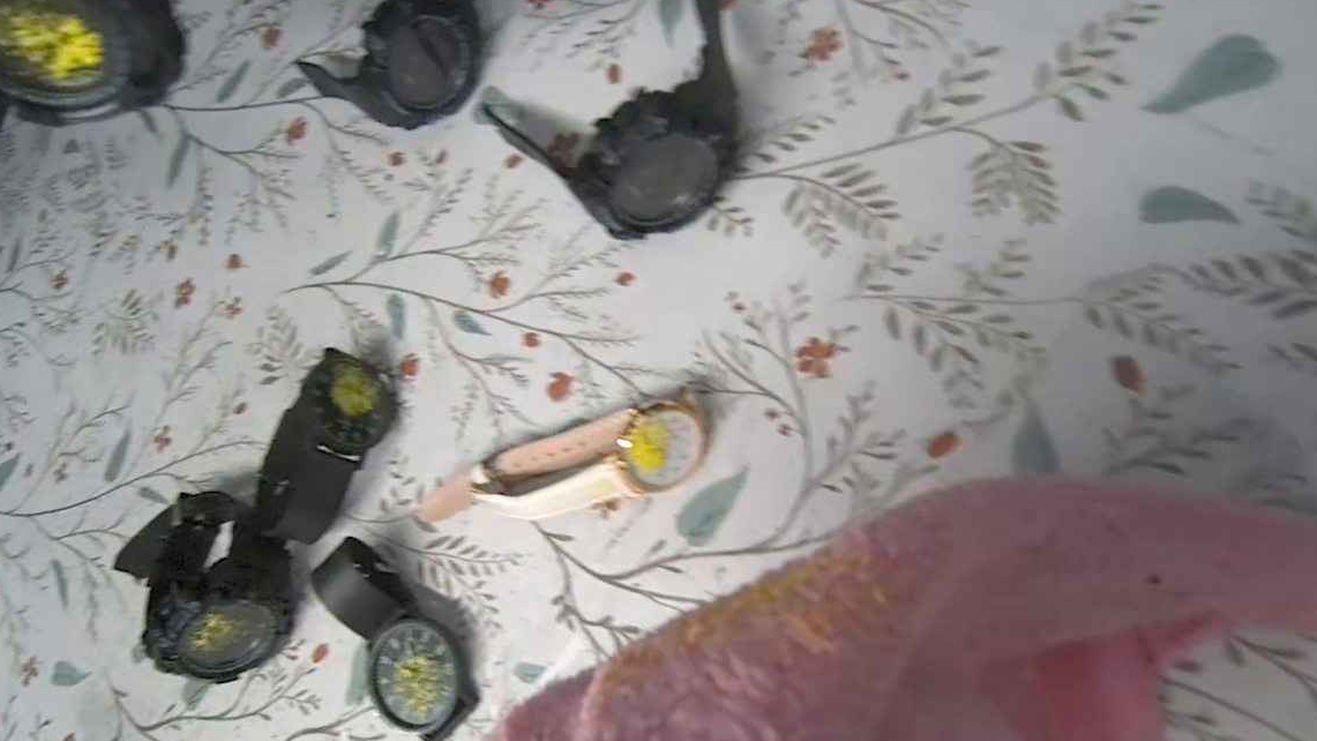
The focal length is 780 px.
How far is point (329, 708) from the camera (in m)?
0.323
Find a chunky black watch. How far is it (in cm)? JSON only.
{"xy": [342, 412], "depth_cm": 32.2}
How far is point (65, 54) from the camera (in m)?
0.170
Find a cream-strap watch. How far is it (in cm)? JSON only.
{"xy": [626, 455], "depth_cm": 26.2}
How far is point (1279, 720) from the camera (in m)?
0.190
